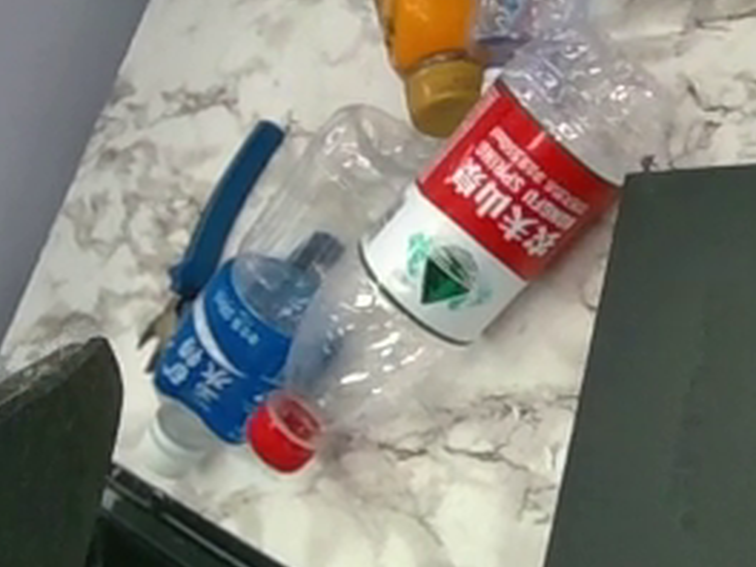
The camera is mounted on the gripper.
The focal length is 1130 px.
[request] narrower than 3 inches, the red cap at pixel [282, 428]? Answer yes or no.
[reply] yes
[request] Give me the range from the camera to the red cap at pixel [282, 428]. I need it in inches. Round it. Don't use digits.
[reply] nineteen inches
